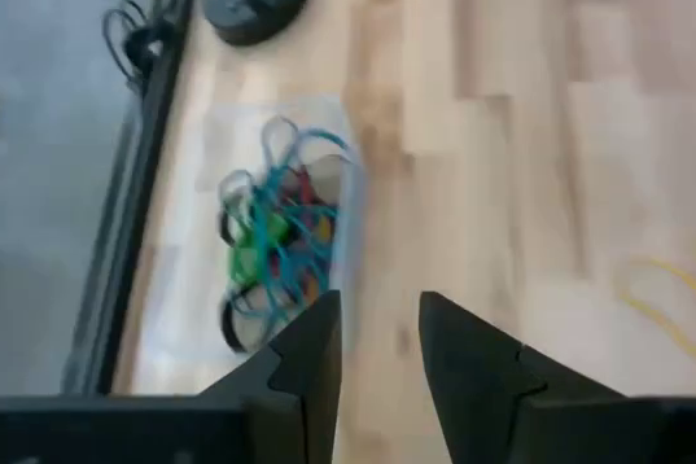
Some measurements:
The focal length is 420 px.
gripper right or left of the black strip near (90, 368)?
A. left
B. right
B
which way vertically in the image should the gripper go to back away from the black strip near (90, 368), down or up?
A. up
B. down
A
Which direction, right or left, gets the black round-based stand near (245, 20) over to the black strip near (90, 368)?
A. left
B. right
A
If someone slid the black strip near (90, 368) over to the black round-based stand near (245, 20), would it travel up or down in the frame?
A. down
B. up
B
